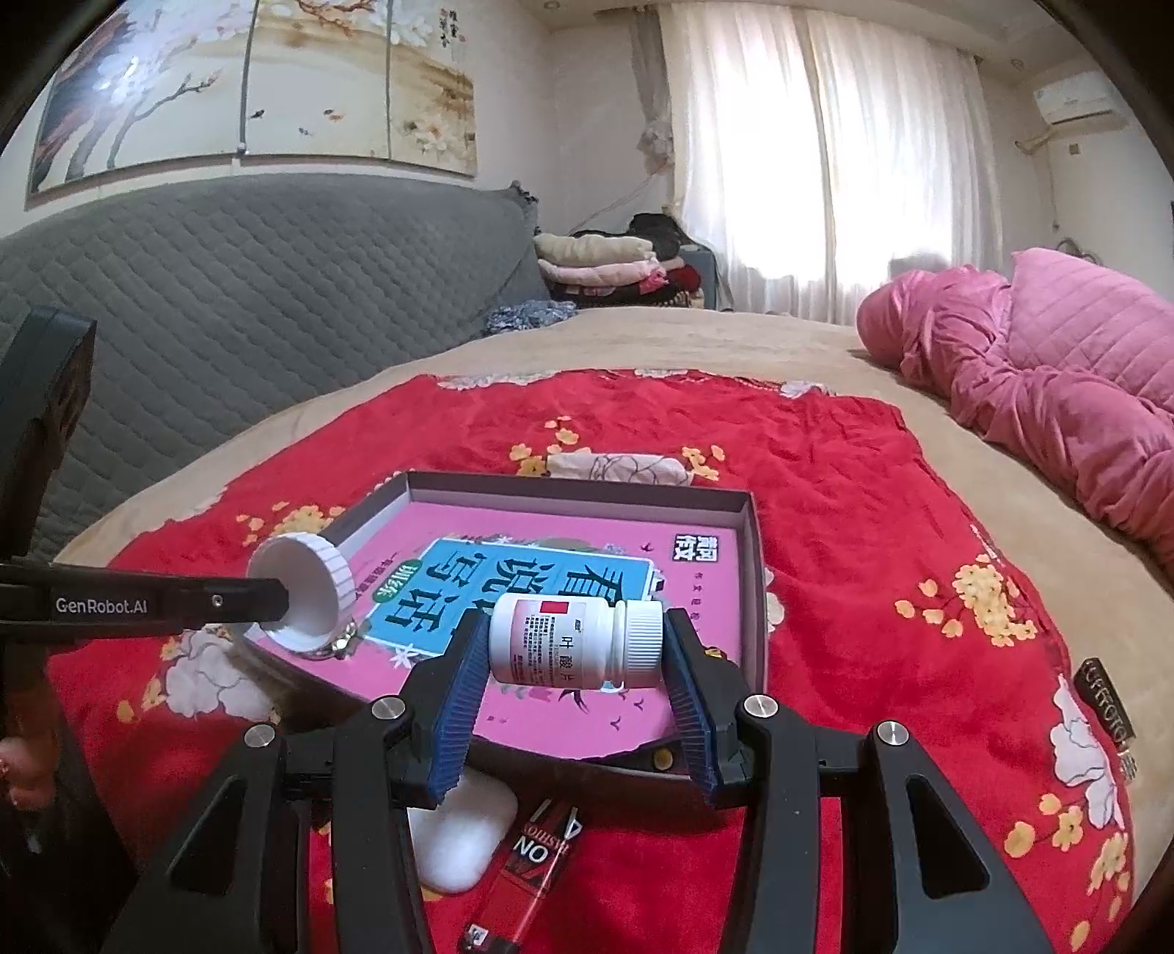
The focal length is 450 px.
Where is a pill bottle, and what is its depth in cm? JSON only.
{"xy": [573, 641], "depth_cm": 11.2}
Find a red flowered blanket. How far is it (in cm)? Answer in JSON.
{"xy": [842, 470], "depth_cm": 39.8}
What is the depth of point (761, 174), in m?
1.974
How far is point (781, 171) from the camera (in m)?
1.911
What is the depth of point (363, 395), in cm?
80.7
